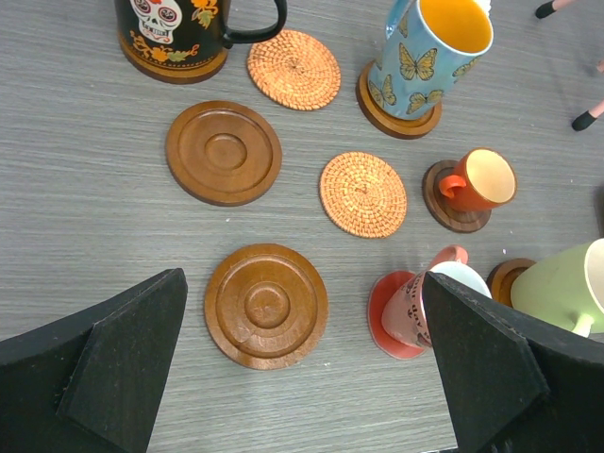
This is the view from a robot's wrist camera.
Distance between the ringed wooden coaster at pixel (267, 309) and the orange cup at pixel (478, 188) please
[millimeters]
~237 millimeters
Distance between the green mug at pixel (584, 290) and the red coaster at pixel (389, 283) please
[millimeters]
~167 millimeters
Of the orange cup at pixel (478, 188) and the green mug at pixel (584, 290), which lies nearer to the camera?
the green mug
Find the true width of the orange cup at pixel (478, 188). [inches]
~2.8 inches
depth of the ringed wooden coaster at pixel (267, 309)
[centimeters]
~35.6 centimeters
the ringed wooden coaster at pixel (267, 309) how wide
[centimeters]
~10.8 centimeters
